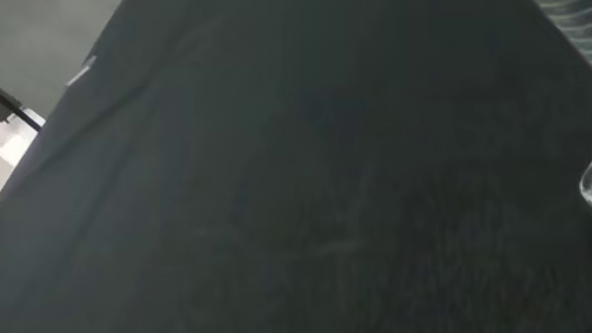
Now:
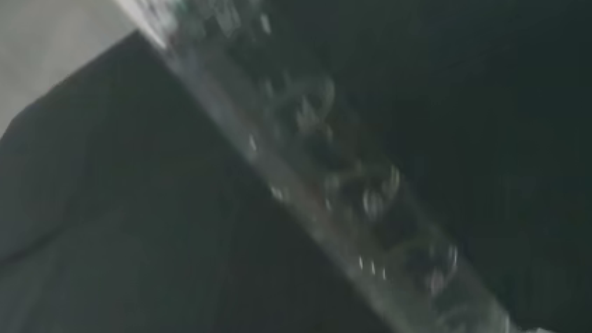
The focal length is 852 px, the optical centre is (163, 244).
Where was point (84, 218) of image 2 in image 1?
[183, 55]
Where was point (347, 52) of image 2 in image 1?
out of view
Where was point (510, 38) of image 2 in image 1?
out of view
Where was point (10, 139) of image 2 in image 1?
[122, 9]
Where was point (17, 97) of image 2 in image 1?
hidden
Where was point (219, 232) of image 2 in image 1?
[323, 20]
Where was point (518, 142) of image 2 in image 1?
out of view
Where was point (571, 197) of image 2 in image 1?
out of view
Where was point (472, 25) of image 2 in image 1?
out of view
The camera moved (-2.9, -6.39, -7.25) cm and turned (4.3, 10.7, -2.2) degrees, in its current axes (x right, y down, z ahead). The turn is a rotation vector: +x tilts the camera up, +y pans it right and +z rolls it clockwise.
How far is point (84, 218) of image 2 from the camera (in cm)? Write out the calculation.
Match in image 1: (183, 55)
Lens distortion: small
With the camera's turn undone = (183, 55) rotated by (-4.3, -10.7, 2.2) degrees = (29, 117)
Parallax in y = 117 - 218 = -101 px
Pixels from centre = 117 - 244 = -127 px
Depth = (focal length × move down - pixels from centre × move ahead) / parallax = (852 × (-6.39) - (-127) × (-7.25)) / (-101) = (-5444.28 - 920.75) / (-101) = -6365.03 / (-101) = 63.0 cm
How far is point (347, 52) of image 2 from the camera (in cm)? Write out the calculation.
Match in image 1: out of view, so can't triangulate
Depth ≈ 52.6 cm
